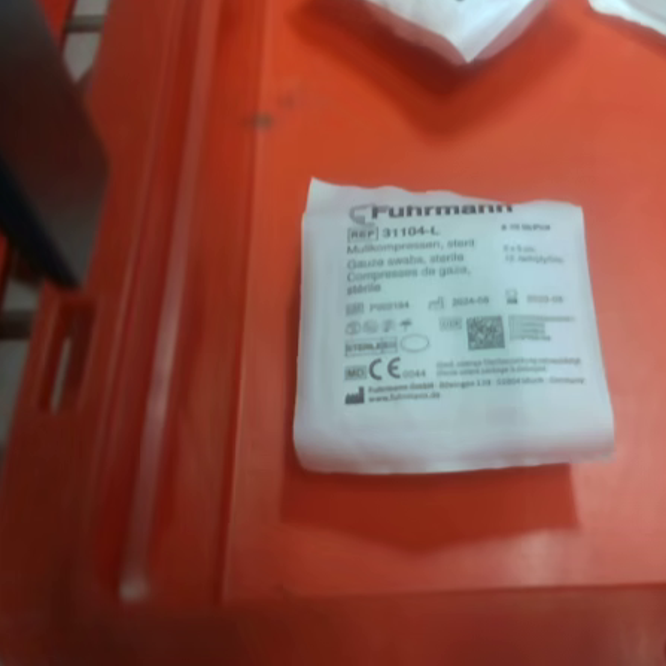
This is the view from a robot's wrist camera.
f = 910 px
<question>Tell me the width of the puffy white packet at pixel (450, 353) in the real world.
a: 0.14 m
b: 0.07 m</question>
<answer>b</answer>
